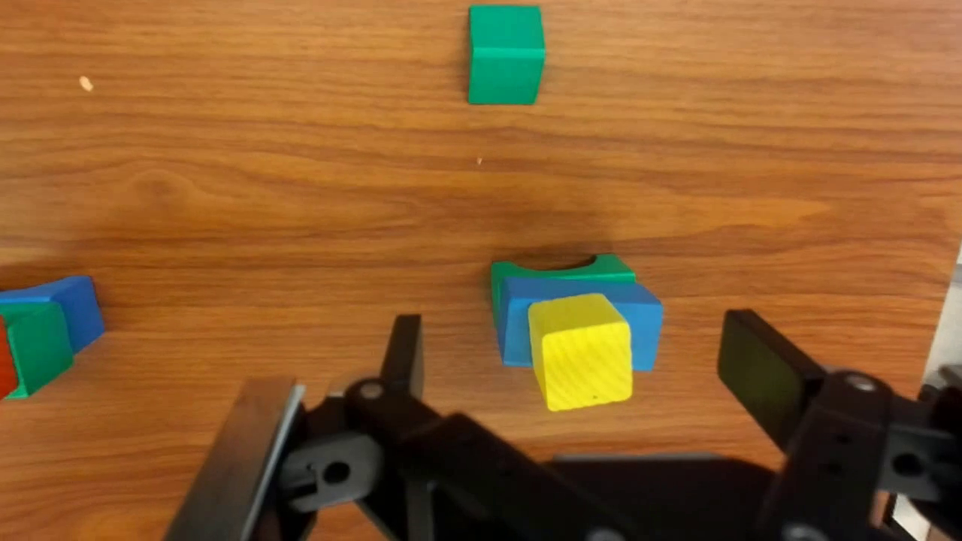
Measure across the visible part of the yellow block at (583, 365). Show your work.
Actual span ~ 4.1 cm
Edge pixels: (574, 296), (589, 406)
Apparent span = sqrt((589 - 574)**2 + (406 - 296)**2) = 111 px
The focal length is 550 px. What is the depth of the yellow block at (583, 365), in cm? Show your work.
Distance = focal length * actual span / apparent span = 550 * 4.1 / 111 = 20.3 cm
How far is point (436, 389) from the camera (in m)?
0.292
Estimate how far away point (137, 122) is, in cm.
24.3
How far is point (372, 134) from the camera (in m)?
0.250
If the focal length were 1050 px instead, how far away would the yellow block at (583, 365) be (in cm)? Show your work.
Distance = focal length * actual span / apparent span = 1050 * 4.1 / 111 = 38.8 cm
